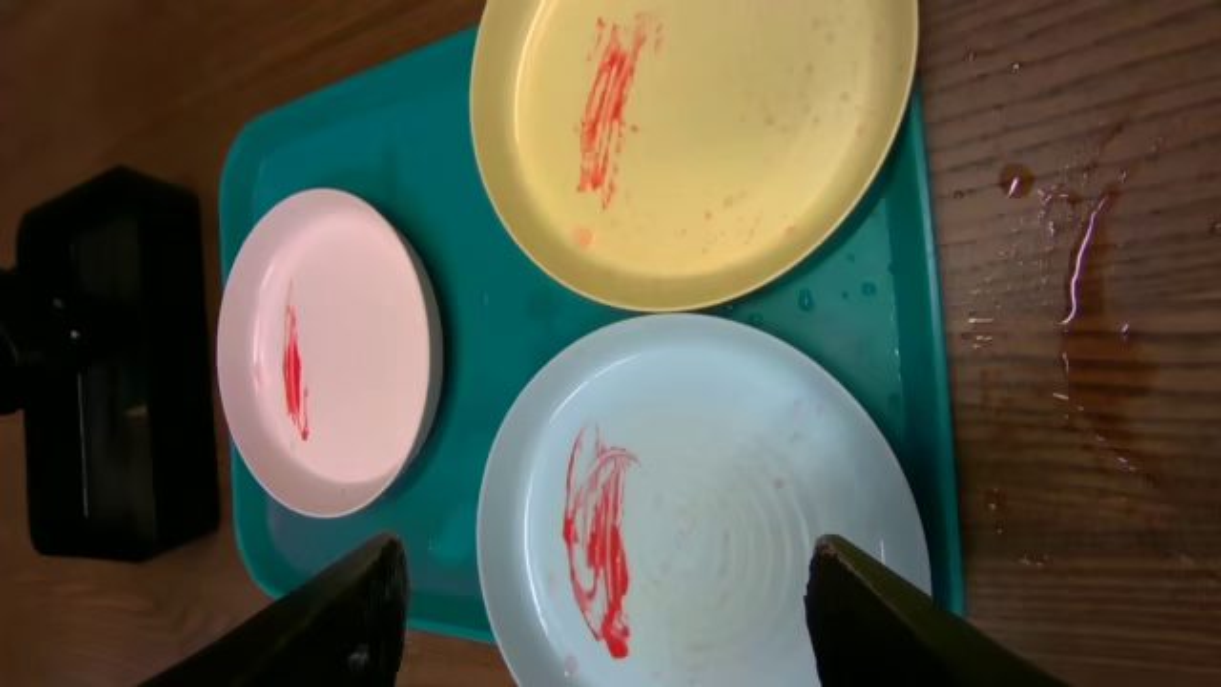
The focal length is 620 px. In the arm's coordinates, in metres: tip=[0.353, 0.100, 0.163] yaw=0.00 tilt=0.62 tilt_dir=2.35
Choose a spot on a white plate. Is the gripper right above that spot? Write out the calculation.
White plate: pixel (735, 447)
Spot straight below the gripper: (793, 435)
Gap right in the image ≈ -0.023 m
Gap up in the image ≈ -0.006 m
Image right, in the arm's axes = (cos(yaw), sin(yaw)) = (cos(0.00), sin(0.00)) = (1.000, 0.000)
Image up, in the arm's axes = (-sin(yaw), cos(yaw)) = (0.000, 1.000)
Move = gap right × image right + gap up × image up = -0.023 × (1.000, 0.000) + (-0.006) × (0.000, 1.000) = (-0.023, -0.006) m
Goal = tip + move = (0.353, 0.100) + (-0.023, -0.006) = (0.330, 0.094) m
Length of the move = √((-0.023)² + (-0.006)²) = 0.024 m
Lined up (within 0.02 m)? 0.024 ≥ 0.02, so no
